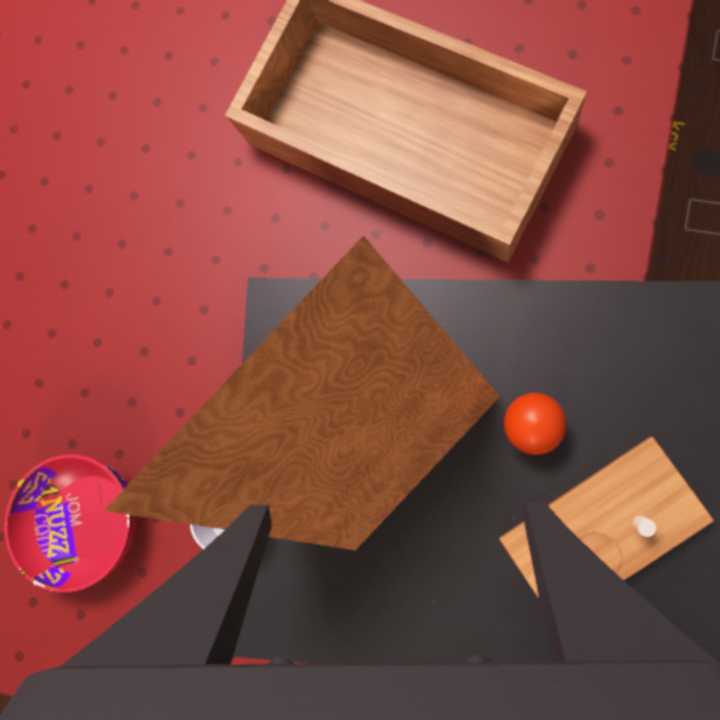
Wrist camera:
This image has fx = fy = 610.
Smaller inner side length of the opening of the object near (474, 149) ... 9.6 cm
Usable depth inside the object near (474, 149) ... 3.4 cm
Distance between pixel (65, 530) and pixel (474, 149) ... 40.7 cm
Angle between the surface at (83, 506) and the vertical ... 90 degrees
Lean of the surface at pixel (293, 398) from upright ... 20 degrees
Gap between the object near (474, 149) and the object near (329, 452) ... 6.7 cm
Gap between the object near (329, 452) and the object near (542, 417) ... 1.4 cm
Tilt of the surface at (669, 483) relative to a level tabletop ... 0 degrees
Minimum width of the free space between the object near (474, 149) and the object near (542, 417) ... 9.5 cm
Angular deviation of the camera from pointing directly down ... 14 degrees
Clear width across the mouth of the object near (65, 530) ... 8.9 cm
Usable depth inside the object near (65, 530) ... 2.5 cm
